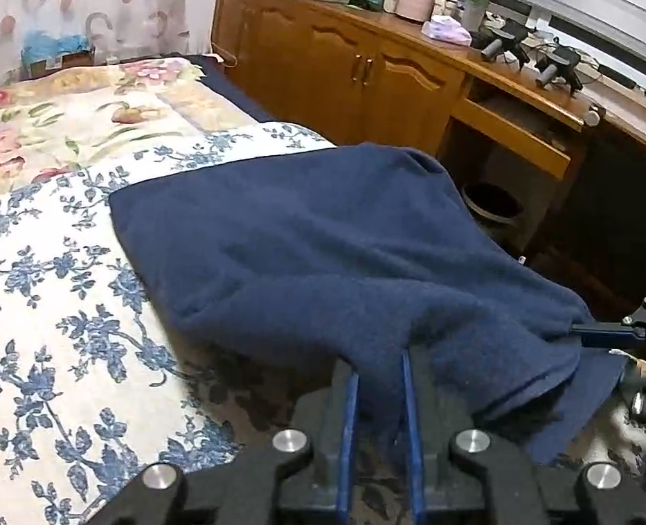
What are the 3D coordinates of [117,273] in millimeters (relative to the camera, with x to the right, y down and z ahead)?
(-143, 8, 271)

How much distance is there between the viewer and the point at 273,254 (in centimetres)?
24.8

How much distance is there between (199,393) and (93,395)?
2.46 inches

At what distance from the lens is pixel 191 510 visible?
65 mm

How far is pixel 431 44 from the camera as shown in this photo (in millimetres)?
1204

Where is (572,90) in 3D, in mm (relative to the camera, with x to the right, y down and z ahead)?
(801, -566, 1131)

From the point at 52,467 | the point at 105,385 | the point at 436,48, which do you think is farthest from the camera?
the point at 436,48

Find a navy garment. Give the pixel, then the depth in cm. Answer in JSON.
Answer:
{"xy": [332, 246], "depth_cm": 25.9}

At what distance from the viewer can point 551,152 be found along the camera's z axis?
1034mm

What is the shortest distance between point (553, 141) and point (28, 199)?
4.052 feet

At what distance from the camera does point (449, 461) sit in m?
0.07

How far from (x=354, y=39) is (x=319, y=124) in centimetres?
40.5

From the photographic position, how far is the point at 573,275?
836mm

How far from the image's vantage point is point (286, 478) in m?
0.07

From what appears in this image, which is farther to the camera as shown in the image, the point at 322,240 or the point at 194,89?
the point at 194,89

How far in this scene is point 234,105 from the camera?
1.15 metres

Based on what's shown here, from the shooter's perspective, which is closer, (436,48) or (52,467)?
(52,467)

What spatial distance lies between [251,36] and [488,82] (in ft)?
3.95
